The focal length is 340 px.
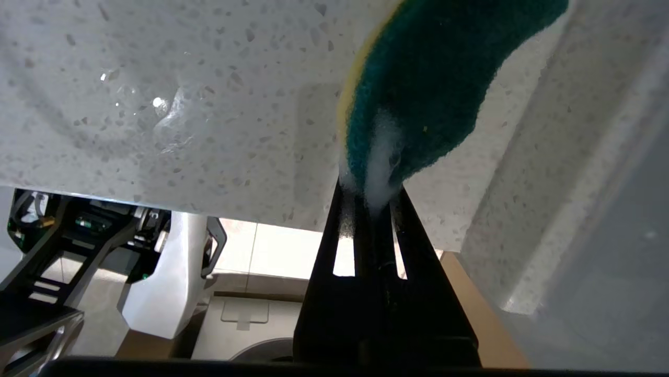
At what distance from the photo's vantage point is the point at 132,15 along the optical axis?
12.0 centimetres

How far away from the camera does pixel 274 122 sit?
0.144 m

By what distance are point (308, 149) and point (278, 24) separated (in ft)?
0.169

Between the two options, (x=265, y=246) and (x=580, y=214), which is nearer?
(x=580, y=214)

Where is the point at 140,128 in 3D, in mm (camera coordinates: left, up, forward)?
(80, 26, 138)

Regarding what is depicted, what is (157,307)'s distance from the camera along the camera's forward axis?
97.0cm

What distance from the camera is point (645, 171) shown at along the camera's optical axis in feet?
0.381

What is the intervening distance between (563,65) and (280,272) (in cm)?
114.9

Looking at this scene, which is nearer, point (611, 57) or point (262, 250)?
point (611, 57)

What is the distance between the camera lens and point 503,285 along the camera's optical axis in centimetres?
15.2

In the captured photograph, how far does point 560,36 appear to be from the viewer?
0.139 m

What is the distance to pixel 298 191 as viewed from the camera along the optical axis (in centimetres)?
15.9

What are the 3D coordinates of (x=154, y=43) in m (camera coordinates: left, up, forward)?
(0.068, 0.055, 0.125)

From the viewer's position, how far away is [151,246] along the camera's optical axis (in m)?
0.973

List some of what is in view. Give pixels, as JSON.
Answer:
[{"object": "sponge", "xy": [418, 89]}]

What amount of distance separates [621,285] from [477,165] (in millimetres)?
72

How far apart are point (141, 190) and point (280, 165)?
6.3 centimetres

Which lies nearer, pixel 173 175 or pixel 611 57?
pixel 611 57
